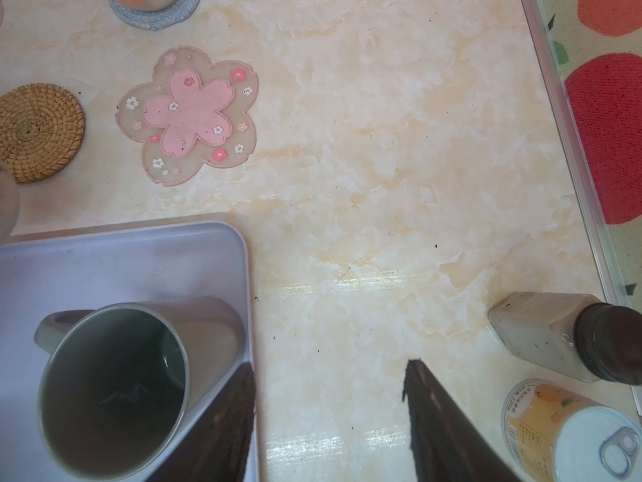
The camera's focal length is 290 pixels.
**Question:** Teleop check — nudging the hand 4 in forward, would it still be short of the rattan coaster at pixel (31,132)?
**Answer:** yes

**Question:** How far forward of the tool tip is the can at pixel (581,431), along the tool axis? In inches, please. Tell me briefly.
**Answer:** Close to 2 in.

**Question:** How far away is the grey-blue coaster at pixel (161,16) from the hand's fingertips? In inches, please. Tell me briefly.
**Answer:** Estimated at 16 in.

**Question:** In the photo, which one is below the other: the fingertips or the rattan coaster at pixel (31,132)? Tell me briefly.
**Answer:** The fingertips appear below the rattan coaster at pixel (31,132) in the photo.

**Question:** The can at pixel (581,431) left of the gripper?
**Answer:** no

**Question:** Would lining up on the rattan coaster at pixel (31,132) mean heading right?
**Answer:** no

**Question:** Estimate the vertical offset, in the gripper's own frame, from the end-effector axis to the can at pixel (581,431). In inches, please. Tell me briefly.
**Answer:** About 5 in down.

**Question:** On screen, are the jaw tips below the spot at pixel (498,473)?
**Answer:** No.

